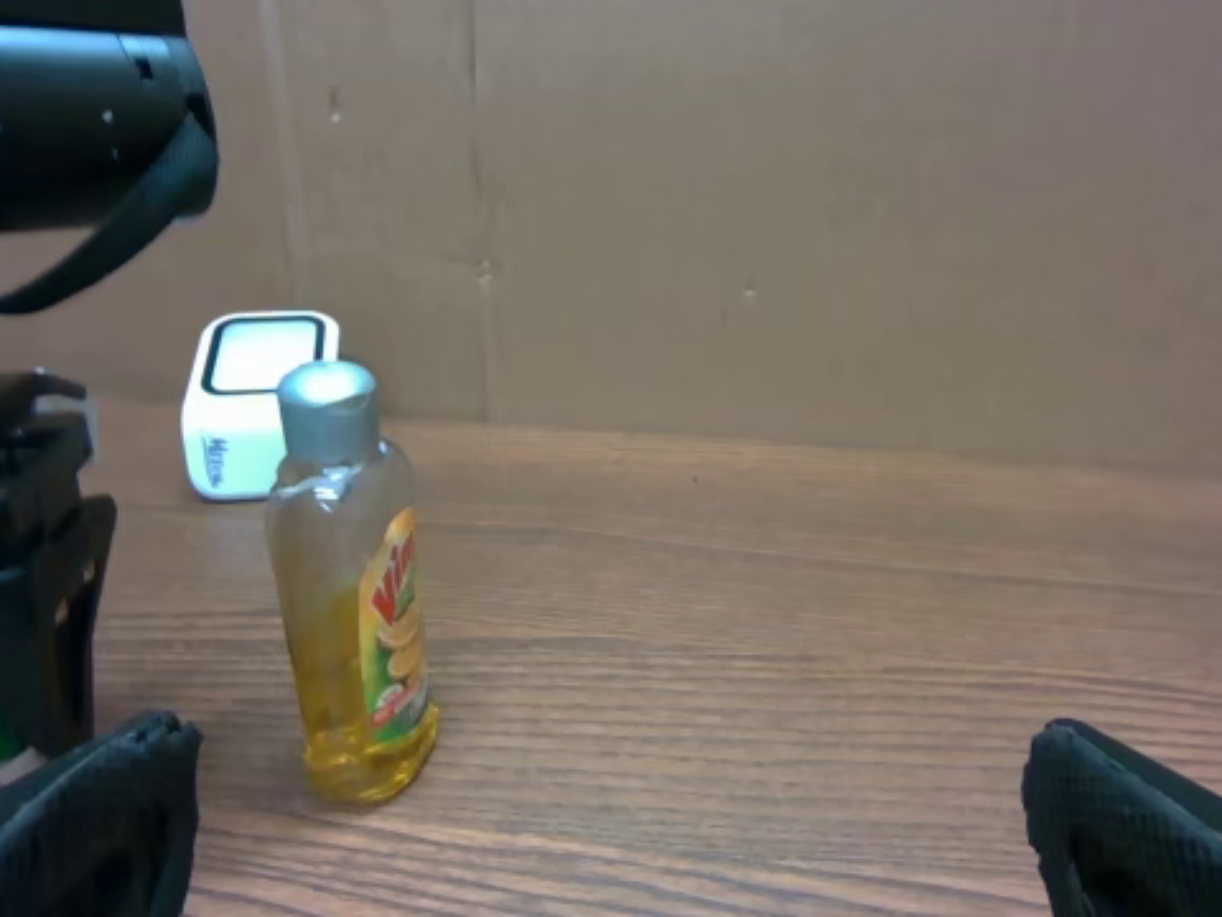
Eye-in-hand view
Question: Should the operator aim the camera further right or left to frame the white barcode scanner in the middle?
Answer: Left

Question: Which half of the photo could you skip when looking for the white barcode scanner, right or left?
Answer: Right

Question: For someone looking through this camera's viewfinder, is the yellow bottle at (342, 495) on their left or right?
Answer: Left

